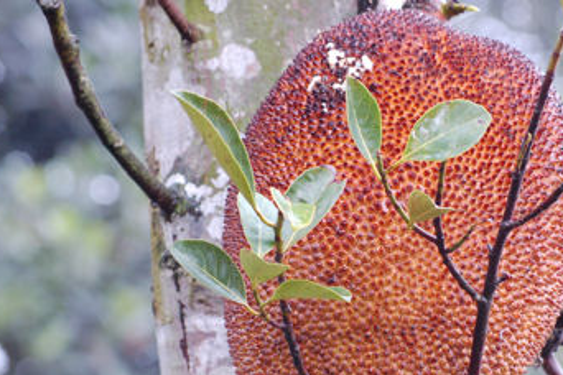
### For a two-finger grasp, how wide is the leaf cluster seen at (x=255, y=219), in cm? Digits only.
14.7

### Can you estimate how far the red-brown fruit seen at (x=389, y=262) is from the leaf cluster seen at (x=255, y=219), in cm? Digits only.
17.7

